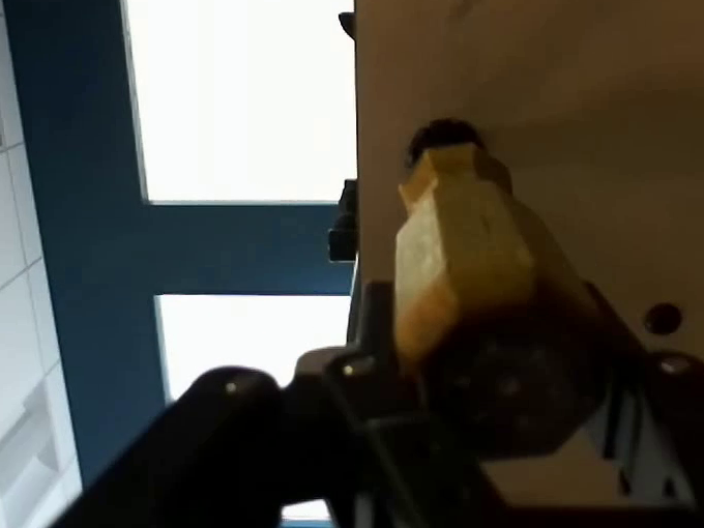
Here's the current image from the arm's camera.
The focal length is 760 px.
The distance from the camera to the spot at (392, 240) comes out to thirty centimetres.
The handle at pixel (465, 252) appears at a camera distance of fourteen centimetres.
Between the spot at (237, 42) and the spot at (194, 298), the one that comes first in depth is the spot at (237, 42).
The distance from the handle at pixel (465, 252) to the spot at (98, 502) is eight centimetres.
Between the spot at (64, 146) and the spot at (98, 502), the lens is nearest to the spot at (98, 502).
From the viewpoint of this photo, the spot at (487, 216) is sixteen centimetres away.
